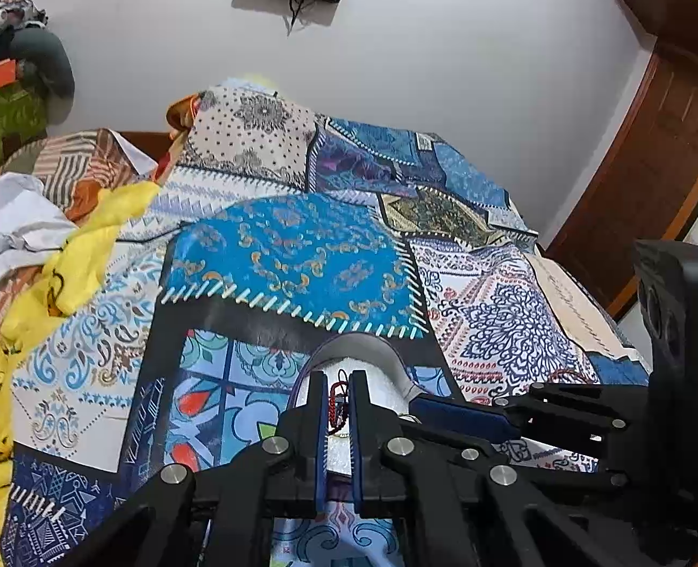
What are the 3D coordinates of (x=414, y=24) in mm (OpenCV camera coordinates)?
(292, -1136, 1099)

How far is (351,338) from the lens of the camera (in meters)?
0.204

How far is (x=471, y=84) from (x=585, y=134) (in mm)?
954

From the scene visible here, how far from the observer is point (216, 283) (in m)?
0.218

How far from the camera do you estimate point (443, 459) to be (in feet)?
0.233

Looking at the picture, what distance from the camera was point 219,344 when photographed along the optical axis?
0.193 meters

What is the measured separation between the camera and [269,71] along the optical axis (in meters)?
1.160

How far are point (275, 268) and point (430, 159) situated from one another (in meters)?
0.666

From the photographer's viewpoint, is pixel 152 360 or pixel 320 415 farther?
pixel 152 360

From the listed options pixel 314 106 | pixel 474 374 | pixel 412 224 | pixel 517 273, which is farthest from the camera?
pixel 314 106

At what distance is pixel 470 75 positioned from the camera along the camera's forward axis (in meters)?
1.297

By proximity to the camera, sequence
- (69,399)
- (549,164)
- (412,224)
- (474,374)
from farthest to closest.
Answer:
(549,164) > (412,224) > (474,374) > (69,399)

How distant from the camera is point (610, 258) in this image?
152.8cm

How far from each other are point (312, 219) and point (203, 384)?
231 millimetres

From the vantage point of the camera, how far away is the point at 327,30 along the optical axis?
1.077 metres

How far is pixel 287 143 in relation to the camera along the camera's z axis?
541mm

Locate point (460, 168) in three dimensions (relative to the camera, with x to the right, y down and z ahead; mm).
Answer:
(286, -298, 785)

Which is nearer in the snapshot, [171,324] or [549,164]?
[171,324]

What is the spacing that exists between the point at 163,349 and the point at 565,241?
242.6cm

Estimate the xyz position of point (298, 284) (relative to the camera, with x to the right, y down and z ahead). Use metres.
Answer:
(-0.040, 0.001, 0.265)

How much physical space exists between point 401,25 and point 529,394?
1.517 m

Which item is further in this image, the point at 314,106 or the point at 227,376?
the point at 314,106

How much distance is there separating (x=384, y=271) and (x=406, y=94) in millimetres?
1369
